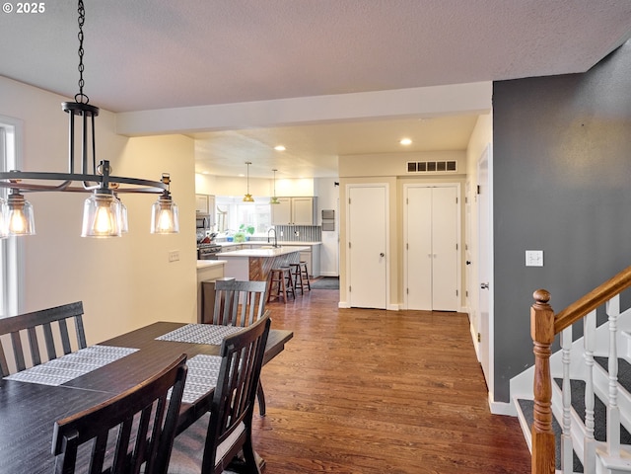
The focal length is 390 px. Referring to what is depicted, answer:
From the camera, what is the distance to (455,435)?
8.57 feet

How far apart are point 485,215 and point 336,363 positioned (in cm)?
201

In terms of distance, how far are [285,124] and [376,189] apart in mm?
3168

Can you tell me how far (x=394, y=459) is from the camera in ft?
7.73

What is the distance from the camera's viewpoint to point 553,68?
2613 millimetres

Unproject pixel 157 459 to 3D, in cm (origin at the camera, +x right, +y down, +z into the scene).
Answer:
(-49, 69, 121)

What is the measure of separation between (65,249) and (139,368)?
1838mm

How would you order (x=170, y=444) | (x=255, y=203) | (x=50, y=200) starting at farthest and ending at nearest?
(x=255, y=203) > (x=50, y=200) > (x=170, y=444)

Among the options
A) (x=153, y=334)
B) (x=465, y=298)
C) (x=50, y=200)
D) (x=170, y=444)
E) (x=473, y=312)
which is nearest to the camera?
(x=170, y=444)

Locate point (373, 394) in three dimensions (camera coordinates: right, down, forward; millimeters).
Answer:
(479, 1305, 3234)

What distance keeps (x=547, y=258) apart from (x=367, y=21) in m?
2.07

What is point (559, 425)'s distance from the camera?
7.52 feet

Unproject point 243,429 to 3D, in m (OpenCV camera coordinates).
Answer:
(-0.35, 0.94, 1.91)

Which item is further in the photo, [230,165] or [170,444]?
[230,165]

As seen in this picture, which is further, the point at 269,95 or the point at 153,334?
the point at 269,95

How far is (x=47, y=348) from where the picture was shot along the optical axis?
6.82 feet

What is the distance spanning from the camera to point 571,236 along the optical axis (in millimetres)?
2770

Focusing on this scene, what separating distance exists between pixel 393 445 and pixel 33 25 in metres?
3.14

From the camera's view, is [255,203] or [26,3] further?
[255,203]

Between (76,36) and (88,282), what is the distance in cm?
207

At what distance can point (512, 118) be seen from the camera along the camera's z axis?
2.85 meters

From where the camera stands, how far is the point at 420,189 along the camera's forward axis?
620 centimetres

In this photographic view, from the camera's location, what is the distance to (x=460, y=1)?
5.89 feet
